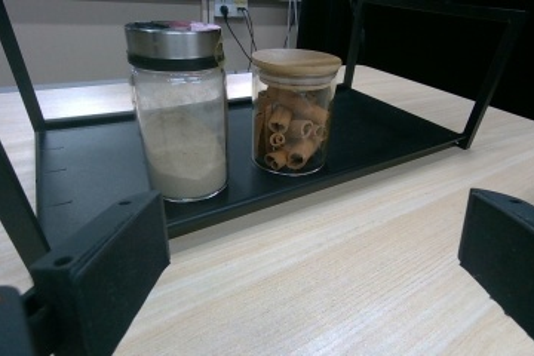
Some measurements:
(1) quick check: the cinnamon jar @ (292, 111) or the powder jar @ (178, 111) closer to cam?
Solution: The powder jar.
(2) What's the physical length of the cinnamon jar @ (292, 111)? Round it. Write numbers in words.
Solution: Twelve centimetres.
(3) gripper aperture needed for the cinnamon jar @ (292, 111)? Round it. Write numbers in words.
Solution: Seven centimetres.
